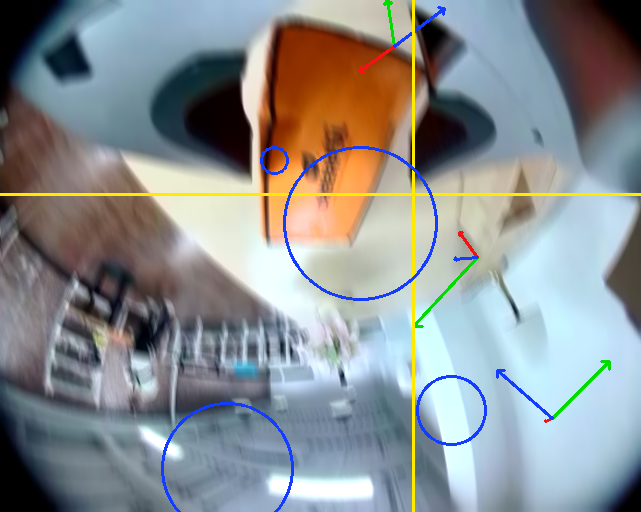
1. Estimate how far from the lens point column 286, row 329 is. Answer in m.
2.53 metres
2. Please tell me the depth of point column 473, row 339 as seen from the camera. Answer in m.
0.72 metres
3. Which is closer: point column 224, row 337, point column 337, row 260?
Point column 337, row 260
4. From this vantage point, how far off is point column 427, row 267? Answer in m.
0.36 metres
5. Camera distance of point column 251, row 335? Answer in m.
2.81 metres
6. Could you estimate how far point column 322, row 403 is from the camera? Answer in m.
4.02 metres
